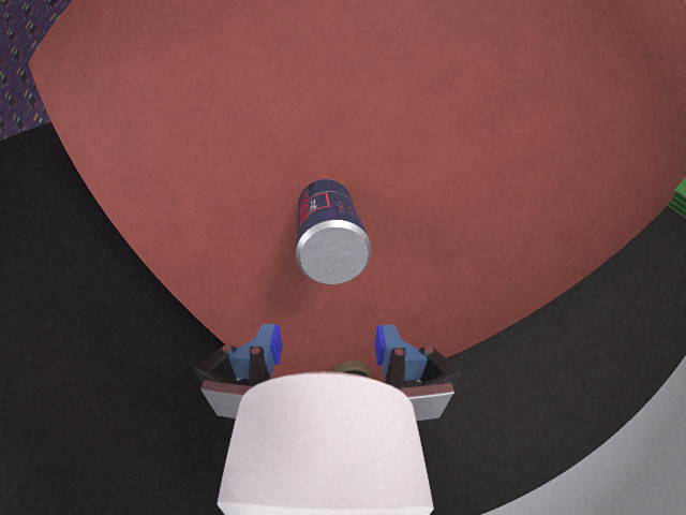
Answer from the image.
How far does the camera sit from the can at pixel (330, 234) (mm)? 213
how far is it the point at (240, 296) to the can at pixel (330, 234)
Answer in mm. 245
What is the depth value of the point at (340, 333) (mm)? 464
how far away is the point at (523, 258) from the camera in this shot
Answer in mm. 429
What's the camera's distance to the point at (240, 296) (mm)? 391
